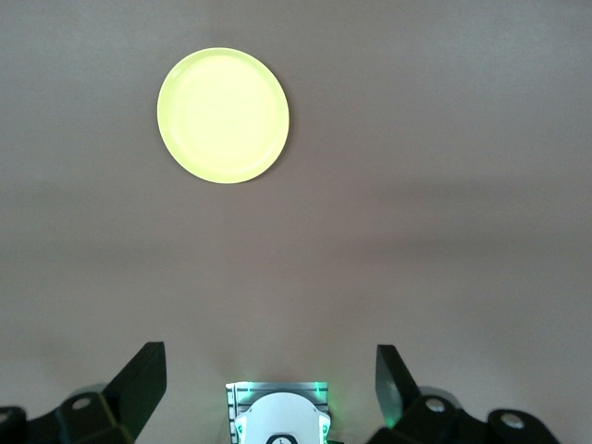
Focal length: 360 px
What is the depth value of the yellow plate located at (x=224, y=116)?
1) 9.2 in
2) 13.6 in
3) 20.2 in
3
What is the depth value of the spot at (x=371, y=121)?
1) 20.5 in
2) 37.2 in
1
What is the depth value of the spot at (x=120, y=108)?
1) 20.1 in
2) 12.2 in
1
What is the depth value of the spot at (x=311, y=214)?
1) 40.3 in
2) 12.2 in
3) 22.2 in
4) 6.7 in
3
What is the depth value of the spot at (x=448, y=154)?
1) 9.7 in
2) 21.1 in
2
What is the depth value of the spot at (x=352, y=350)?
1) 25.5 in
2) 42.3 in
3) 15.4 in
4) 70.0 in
1
